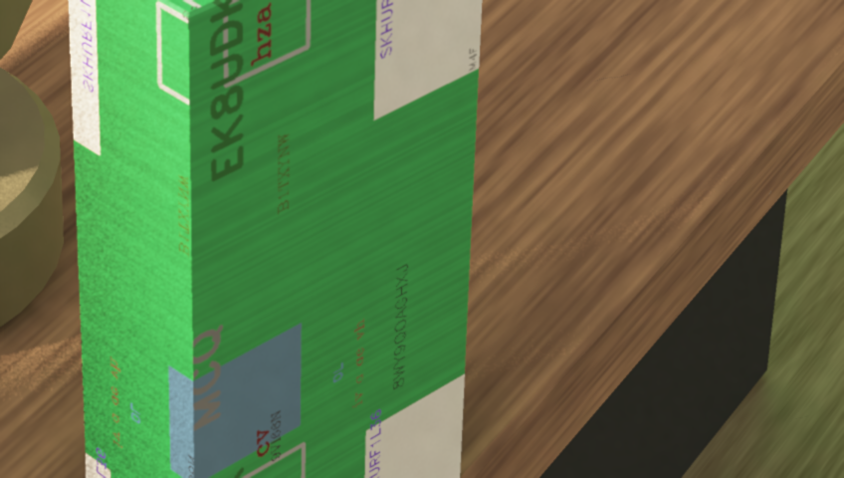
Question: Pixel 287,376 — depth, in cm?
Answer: Maybe 72.0 centimeters.

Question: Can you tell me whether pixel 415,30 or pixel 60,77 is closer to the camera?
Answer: Looks like pixel 415,30.

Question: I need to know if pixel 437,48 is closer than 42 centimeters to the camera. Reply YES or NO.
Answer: NO

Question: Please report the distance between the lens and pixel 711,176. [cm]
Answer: Somewhere near 90.9 centimeters.

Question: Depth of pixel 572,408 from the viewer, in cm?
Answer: 84.4 centimeters or so.

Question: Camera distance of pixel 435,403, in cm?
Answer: Maybe 76.7 centimeters.

